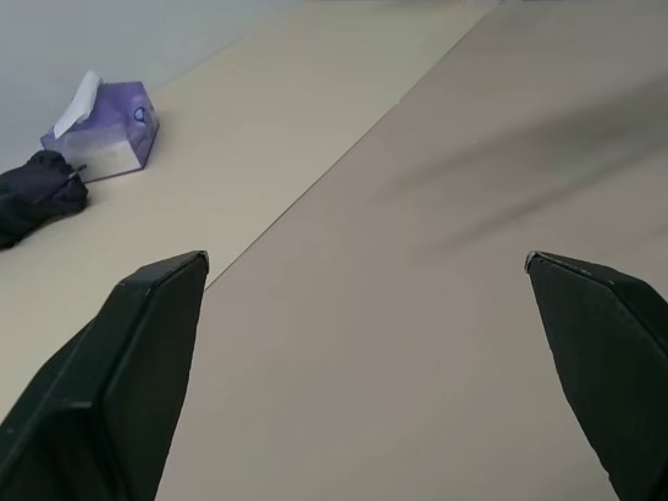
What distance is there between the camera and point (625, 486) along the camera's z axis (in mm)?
74

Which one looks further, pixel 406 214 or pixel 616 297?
pixel 406 214

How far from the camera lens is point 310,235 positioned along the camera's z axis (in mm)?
379

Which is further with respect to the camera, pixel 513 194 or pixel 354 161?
pixel 354 161

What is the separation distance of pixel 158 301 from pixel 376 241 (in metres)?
0.288

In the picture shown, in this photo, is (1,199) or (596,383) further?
(1,199)

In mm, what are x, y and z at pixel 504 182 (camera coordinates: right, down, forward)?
(133, -53, 376)

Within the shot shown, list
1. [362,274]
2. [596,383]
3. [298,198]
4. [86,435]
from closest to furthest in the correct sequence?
1. [86,435]
2. [596,383]
3. [362,274]
4. [298,198]

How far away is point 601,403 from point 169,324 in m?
0.072

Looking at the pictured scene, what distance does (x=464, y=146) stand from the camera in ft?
1.417

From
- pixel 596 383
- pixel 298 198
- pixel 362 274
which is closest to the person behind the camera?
pixel 596 383

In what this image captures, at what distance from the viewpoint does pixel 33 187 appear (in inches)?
17.68

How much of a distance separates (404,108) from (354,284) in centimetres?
26.7

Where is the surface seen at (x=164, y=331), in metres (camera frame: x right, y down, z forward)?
(-0.027, 0.013, 0.074)

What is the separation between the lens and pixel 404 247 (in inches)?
13.53

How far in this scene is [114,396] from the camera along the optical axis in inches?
2.36

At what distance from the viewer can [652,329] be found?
0.070 meters

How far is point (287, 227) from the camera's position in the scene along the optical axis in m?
0.392

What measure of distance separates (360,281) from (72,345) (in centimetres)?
26.6

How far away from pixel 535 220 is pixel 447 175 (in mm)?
90

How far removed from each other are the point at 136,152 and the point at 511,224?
15.36 inches

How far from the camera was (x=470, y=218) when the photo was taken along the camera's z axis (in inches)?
13.89

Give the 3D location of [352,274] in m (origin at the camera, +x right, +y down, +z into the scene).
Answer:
(0.012, 0.016, 0.334)
